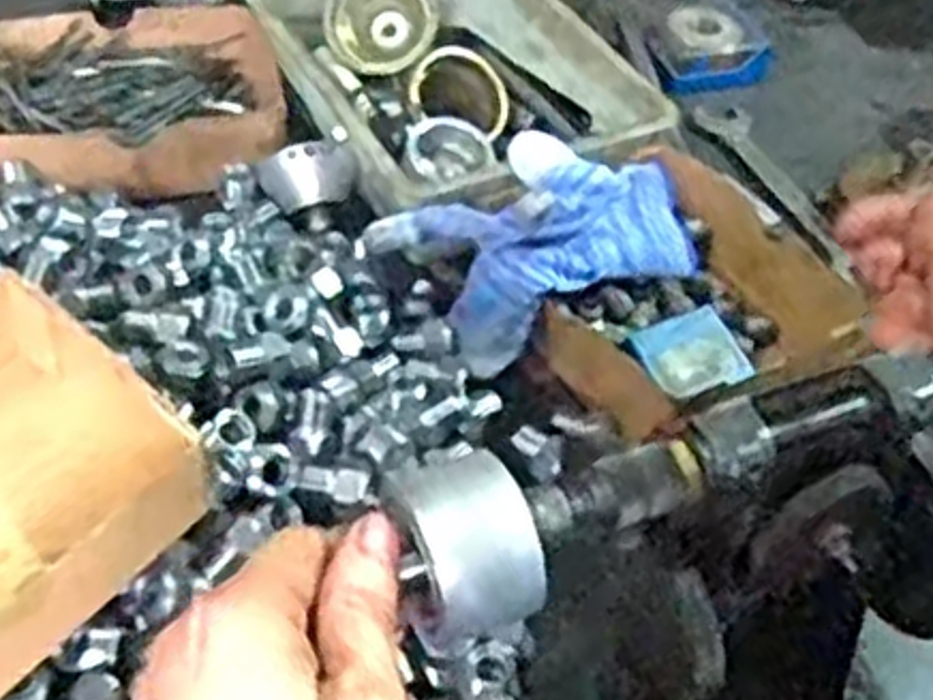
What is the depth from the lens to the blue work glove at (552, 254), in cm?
63.1
